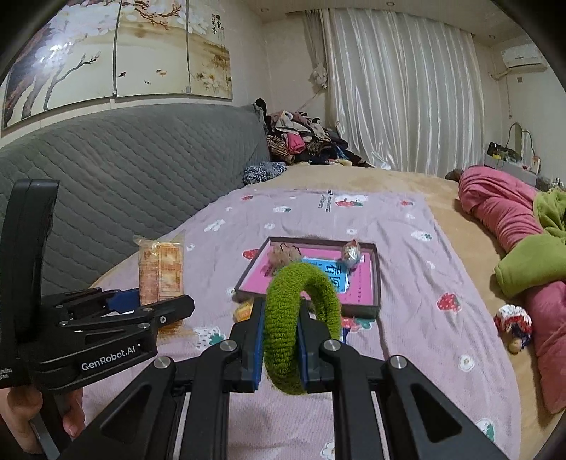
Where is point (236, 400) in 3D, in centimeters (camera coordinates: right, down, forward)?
(-6.5, 22.4, 25.6)

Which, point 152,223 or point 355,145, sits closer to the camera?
point 152,223

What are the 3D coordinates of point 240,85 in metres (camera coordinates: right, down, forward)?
(-0.396, -1.577, 1.654)

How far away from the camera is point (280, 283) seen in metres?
0.114

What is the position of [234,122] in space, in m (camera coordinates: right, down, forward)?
(-0.334, -0.895, 1.347)

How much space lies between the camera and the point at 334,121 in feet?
7.420

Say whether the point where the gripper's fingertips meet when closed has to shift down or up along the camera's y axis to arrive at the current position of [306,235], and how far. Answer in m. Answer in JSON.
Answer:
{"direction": "up", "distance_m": 0.074}

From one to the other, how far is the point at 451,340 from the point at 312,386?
39.2cm

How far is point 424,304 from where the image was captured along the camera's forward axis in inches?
14.78

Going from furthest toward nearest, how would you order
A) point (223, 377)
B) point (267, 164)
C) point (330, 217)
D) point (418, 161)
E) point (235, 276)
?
point (418, 161) > point (267, 164) > point (330, 217) > point (235, 276) > point (223, 377)

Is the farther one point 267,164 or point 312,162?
point 312,162

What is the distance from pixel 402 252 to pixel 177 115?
45.56 inches

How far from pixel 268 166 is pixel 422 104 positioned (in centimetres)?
214.2

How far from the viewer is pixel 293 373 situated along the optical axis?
0.298 ft

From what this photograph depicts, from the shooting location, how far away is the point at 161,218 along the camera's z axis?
2.667 feet

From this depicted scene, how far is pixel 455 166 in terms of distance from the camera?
6.633 feet

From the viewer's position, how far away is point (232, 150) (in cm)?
131.1

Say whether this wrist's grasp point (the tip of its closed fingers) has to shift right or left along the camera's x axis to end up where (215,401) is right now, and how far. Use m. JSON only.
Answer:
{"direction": "left", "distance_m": 0.020}

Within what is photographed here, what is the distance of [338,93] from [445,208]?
6.881 ft

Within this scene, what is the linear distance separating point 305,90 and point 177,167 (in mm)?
2254

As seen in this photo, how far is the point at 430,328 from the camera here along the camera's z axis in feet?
1.046

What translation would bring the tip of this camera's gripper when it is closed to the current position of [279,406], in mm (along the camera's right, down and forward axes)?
(-3, 185, 116)

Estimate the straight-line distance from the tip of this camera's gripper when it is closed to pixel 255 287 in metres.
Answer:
0.377

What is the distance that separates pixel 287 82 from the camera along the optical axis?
223.4 cm

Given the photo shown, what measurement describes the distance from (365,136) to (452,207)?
1.764m

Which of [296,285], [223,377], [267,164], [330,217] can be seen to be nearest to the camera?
[223,377]

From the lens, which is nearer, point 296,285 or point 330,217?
point 296,285
